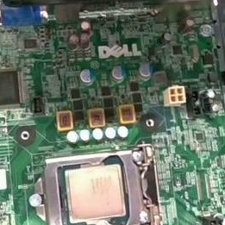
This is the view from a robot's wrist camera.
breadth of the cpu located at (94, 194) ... 3.2 centimetres
